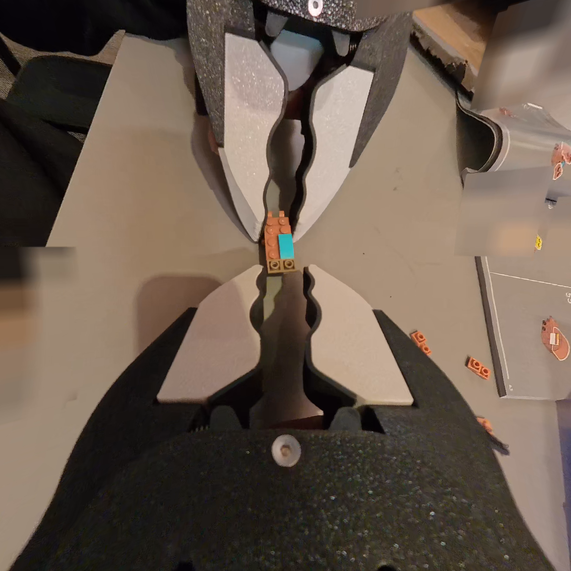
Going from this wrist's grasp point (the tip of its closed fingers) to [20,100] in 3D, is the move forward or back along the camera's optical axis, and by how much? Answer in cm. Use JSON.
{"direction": "forward", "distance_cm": 11.4}

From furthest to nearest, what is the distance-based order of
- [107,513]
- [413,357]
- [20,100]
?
[20,100]
[413,357]
[107,513]

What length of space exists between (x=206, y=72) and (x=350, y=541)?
150 mm

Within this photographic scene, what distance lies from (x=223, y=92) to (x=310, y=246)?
9.6cm

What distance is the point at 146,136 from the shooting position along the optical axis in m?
0.161

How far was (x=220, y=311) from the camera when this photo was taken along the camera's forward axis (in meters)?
0.092

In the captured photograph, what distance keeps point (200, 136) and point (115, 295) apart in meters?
0.123

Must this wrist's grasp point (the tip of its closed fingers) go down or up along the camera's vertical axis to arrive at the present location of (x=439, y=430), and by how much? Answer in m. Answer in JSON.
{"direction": "down", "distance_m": 0.044}

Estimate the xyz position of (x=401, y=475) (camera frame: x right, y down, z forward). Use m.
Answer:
(0.023, 0.037, 0.047)

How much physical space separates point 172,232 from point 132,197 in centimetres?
3.2

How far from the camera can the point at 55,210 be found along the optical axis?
0.580 feet

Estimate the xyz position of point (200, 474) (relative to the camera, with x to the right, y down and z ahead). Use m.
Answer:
(-0.016, 0.036, 0.046)

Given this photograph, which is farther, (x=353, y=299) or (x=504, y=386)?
(x=504, y=386)

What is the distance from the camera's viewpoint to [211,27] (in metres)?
0.093

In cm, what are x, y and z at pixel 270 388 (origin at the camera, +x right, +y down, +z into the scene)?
(-0.8, 5.9, 13.7)

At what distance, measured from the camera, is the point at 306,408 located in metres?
0.139

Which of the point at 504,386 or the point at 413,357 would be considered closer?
the point at 413,357

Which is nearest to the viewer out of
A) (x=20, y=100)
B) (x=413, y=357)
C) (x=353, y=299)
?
(x=413, y=357)

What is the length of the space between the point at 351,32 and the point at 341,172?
2.13 inches

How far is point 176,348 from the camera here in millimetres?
76

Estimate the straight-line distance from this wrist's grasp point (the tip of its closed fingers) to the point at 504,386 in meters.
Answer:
0.176

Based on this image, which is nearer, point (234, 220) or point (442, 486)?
point (442, 486)

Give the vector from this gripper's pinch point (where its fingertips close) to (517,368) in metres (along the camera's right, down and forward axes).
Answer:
(0.172, 0.071, 0.034)

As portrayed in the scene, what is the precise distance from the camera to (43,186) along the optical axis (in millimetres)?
176

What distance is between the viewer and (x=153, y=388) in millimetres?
65

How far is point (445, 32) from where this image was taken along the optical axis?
0.282 m

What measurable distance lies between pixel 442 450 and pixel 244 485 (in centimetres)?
4.4
